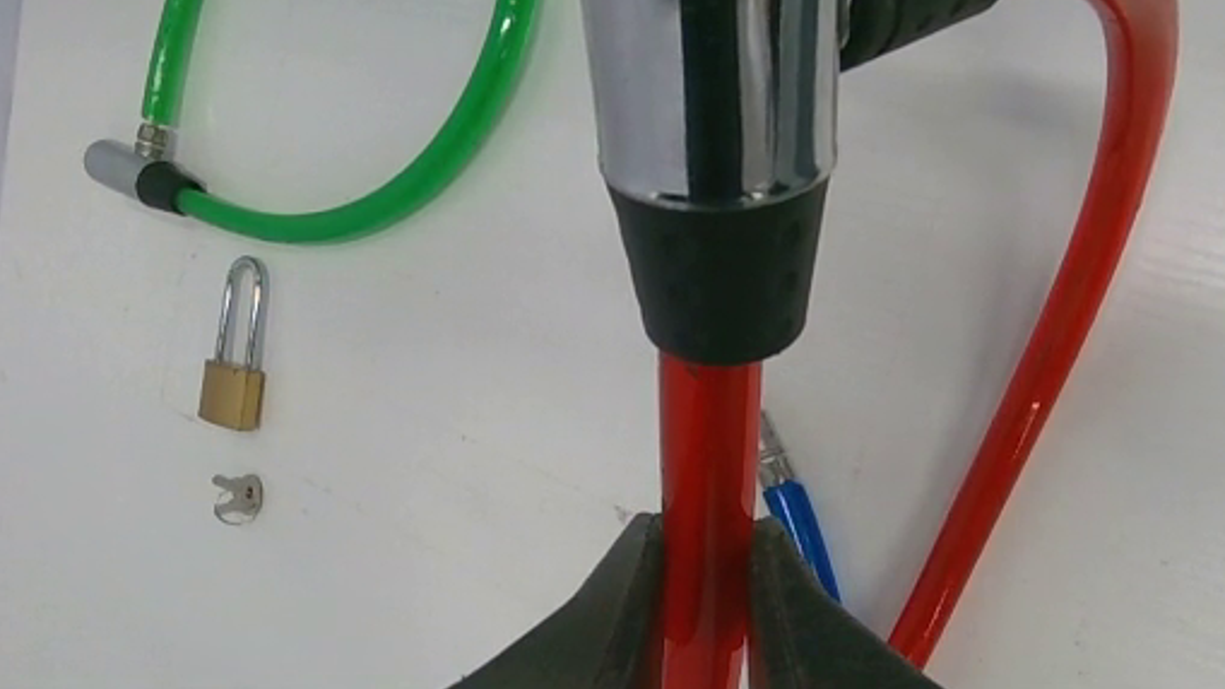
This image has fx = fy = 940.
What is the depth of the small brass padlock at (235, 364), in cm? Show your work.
Real span ≈ 7.3 cm
Edge pixels: (228, 427), (249, 257)
Apparent span = √((249 - 228)² + (427 - 257)²) = 171 px
Depth = focal length · real span / apparent span = 940 · 7.3 / 171 = 40.1 cm
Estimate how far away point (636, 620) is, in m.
0.10
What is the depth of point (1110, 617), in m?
0.24
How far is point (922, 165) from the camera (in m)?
0.26
